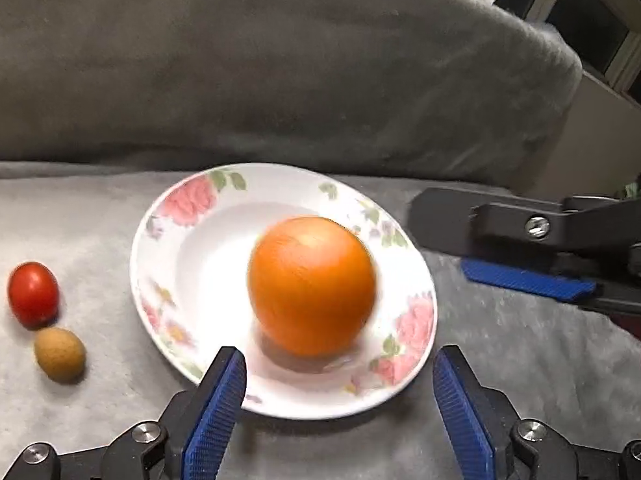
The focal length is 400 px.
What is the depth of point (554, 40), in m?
0.355
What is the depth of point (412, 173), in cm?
40.3
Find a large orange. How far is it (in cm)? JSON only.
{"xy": [311, 272], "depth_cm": 15.9}
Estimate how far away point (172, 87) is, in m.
0.240
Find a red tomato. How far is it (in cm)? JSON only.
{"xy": [33, 295], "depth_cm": 15.7}
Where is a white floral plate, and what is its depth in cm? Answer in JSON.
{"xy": [195, 239], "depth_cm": 23.2}
